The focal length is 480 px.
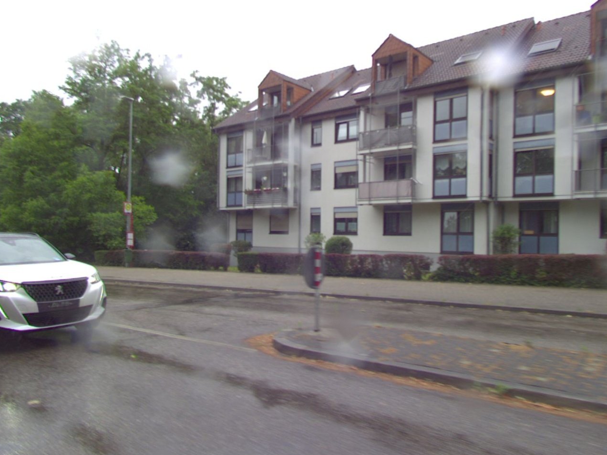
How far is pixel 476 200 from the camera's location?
23.2 m

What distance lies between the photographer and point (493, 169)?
22.7m

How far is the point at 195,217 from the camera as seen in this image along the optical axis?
134ft

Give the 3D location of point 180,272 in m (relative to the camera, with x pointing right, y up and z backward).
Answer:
(-5.37, -1.91, -20.75)

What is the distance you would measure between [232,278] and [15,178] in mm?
21585

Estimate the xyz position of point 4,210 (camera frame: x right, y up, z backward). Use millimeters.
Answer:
(-19349, 1078, -30535)

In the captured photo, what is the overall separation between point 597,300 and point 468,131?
13493mm

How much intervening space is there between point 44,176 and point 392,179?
22.5 meters

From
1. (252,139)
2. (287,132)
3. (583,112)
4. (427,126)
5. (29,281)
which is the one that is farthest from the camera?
(252,139)

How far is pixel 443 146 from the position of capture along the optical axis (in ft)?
76.4

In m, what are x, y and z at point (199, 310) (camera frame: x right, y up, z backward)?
(-4.85, -3.76, -22.16)

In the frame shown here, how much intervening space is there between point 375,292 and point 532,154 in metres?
17.7

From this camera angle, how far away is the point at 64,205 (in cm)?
3040

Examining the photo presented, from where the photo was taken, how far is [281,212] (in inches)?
1238

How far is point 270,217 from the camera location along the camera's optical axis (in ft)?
105

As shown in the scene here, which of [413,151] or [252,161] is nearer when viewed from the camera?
[413,151]

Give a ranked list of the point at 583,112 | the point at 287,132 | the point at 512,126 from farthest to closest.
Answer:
the point at 287,132
the point at 512,126
the point at 583,112

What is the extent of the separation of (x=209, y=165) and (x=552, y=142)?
36459 mm

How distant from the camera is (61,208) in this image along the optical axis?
1238 inches

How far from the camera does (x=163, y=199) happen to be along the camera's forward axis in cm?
3679

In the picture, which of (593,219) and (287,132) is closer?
(593,219)

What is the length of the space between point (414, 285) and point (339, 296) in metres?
2.73

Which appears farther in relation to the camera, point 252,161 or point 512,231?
point 252,161
